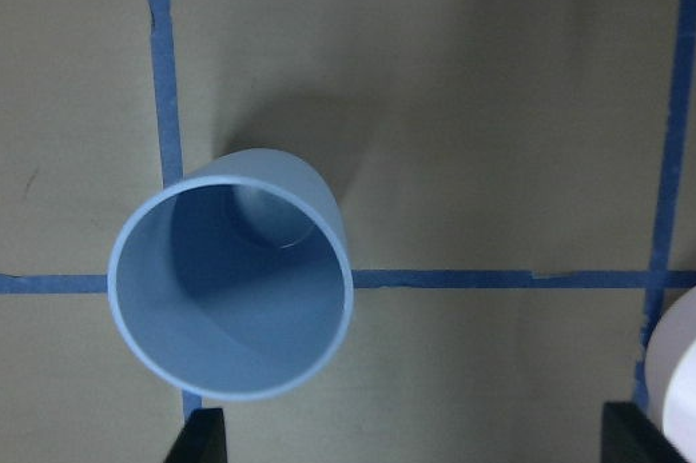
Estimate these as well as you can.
How far is the fingertip position from the cup near (231, 291), in centimeters? A rough figure will do.
13 centimeters.
